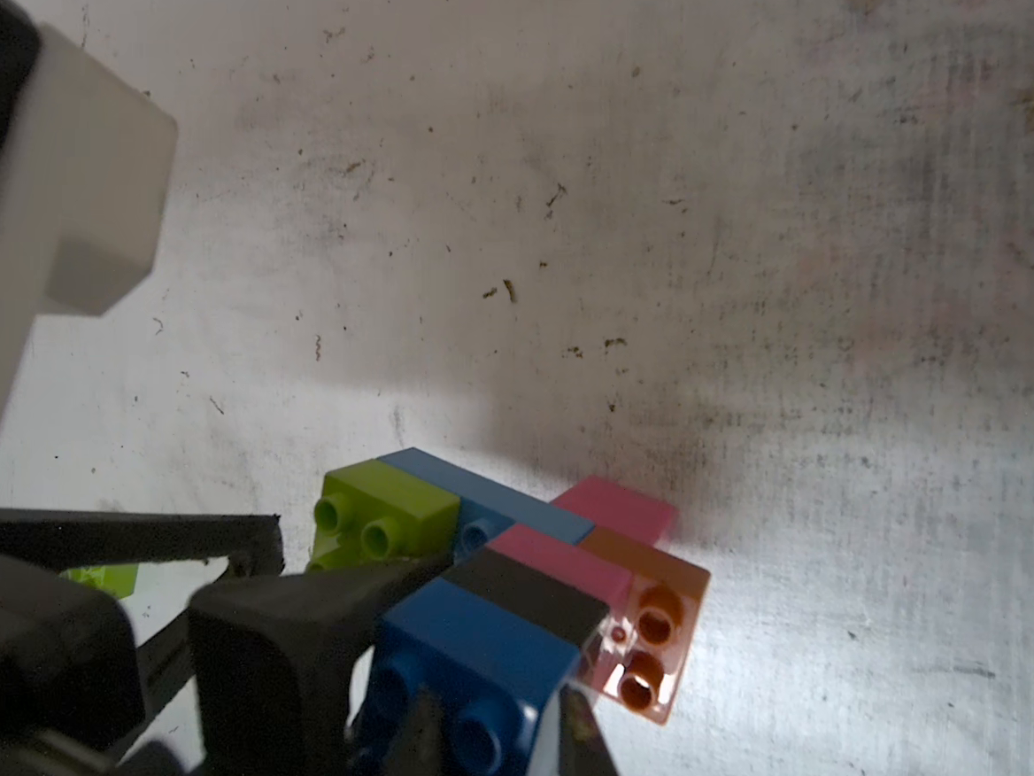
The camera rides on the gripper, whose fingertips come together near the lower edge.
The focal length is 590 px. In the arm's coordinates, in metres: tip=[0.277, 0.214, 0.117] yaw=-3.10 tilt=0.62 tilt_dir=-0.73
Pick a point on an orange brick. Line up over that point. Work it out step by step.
Orange brick: pixel (649, 629)
Going straight down, the gripper lands at: (504, 732)
Error right in the picture ≈ 0.008 m
Error up in the picture ≈ -0.005 m (measured in the arm's xy plane; from this camera angle, the point appears above the landing spot)
Picture right, in the arm's axes = (cos(yaw), sin(yaw)) = (cos(-3.10), sin(-3.10)) = (-0.999, -0.042)
Picture up, in the arm's axes = (-sin(yaw), cos(yaw)) = (0.042, -0.999)
Move = error right × picture right + error up × picture up = 0.008 × (-0.999, -0.042) + (-0.005) × (0.042, -0.999) = (-0.008, 0.005) m
Goal = tip + move = (0.277, 0.214) + (-0.008, 0.005) = (0.269, 0.219) m
Length of the move = √((-0.008)² + 0.005²) = 0.009 m
Lined up before moving (within 0.02 m)? 0.009 < 0.02, so yes
